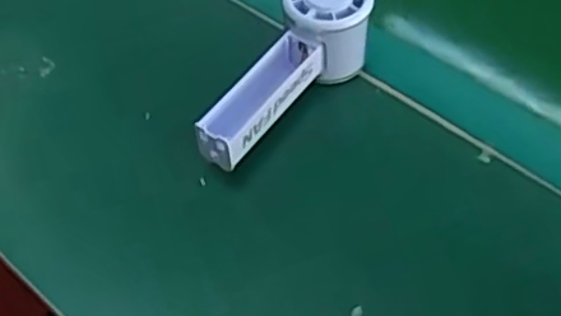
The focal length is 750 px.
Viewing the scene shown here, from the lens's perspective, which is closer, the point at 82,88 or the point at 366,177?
the point at 366,177

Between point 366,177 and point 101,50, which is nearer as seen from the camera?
point 366,177

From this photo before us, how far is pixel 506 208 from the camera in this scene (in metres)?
0.455

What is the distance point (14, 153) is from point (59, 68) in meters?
0.080

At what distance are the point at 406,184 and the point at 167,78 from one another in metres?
0.179

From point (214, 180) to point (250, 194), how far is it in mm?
25

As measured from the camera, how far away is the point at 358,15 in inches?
18.71

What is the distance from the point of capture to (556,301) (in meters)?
0.420

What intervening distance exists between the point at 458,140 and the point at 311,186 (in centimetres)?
10.1

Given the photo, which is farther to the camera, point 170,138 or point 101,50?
point 101,50

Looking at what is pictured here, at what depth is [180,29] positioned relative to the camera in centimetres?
54.4

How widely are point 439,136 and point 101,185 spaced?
0.725 ft

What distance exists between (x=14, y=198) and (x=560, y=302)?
13.23 inches

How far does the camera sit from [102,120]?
50.7cm

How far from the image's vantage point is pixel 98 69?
539 millimetres

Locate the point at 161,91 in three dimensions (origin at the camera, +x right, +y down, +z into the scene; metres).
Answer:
(-0.083, -0.046, 0.515)

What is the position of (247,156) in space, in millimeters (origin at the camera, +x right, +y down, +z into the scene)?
(-21, -1, 478)

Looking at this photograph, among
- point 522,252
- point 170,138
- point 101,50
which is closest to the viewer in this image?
point 522,252

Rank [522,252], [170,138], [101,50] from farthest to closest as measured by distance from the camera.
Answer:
[101,50], [170,138], [522,252]

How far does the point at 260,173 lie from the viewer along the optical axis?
47.9 centimetres

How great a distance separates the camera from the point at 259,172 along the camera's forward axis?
0.480m

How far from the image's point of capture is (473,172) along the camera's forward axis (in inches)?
18.55

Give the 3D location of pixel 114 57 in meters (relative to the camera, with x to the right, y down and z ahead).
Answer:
(-0.122, -0.073, 0.542)
